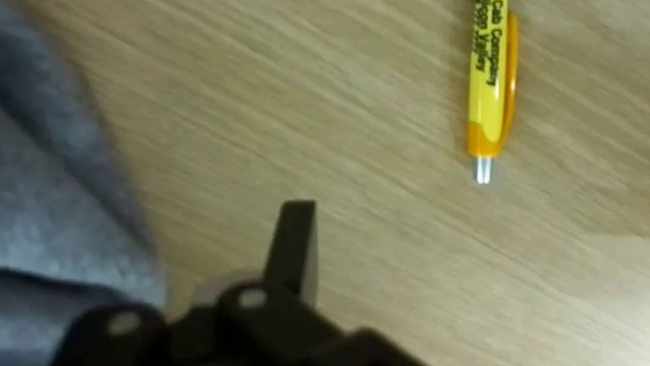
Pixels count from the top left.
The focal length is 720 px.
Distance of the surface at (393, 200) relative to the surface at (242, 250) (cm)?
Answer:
5.2
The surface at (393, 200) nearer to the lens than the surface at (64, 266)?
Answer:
No
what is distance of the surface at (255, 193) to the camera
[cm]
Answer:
23.1
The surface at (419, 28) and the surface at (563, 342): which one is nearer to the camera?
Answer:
surface at (419, 28)
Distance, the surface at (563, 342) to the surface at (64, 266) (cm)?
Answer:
18.1
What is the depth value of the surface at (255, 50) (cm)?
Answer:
21.3
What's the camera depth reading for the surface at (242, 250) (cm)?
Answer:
23.8
